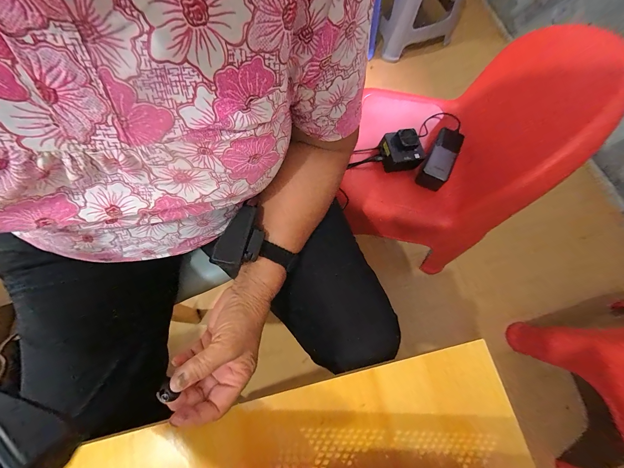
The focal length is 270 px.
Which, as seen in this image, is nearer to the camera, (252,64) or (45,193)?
(252,64)

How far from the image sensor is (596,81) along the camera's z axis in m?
0.398

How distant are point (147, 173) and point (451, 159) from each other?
545 mm

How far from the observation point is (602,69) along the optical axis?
400mm

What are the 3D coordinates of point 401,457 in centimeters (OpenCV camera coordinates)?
(9.0, 22.5, 26.7)

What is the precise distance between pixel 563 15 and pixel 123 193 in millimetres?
1257

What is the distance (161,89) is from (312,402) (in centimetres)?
30.9

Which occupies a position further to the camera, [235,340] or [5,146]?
[235,340]

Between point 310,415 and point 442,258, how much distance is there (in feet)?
1.906

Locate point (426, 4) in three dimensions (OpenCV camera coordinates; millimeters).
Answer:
(438, -875, 1010)

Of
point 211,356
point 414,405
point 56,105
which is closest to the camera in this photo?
point 56,105

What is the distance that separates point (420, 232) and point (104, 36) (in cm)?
55.4

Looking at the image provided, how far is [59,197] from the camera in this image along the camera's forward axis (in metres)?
0.206

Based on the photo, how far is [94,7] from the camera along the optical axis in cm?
13.1

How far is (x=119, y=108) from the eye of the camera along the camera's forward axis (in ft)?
0.544

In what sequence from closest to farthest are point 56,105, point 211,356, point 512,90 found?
point 56,105
point 211,356
point 512,90

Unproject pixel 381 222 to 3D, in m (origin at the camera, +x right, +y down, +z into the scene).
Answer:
(0.152, -0.026, 0.582)

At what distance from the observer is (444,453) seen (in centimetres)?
26.7

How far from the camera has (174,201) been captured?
0.738ft

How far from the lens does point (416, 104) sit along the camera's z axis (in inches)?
24.90

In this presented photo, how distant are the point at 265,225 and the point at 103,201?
0.483 feet

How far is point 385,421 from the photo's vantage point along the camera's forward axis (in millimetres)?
274

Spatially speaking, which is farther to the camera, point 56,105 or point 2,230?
point 2,230
